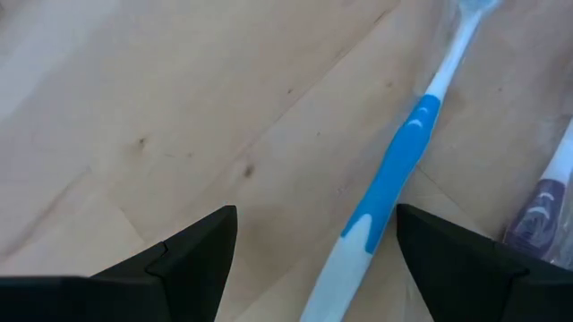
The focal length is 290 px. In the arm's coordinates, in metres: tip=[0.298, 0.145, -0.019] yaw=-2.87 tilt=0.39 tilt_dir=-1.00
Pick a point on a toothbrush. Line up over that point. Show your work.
Toothbrush: pixel (349, 259)
Where the gripper would land: (315, 214)
Gap right in the image ≈ 0.012 m
Gap up in the image ≈ -0.014 m
Image right, in the arm's axes = (cos(yaw), sin(yaw)) = (cos(-2.87), sin(-2.87)) = (-0.963, -0.268)
Image up, in the arm's axes = (-sin(yaw), cos(yaw)) = (0.268, -0.963)
Move = gap right * image right + gap up * image up = 0.012 * (-0.963, -0.268) + (-0.014) * (0.268, -0.963) = (-0.015, 0.010) m
New position = tip + move = (0.298, 0.145) + (-0.015, 0.010) = (0.283, 0.155) m
Distance to move = sqrt((-0.015)^2 + 0.010^2) = 0.018 m
Lined up before the move (within 0.02 m)? 0.018 < 0.02, so yes
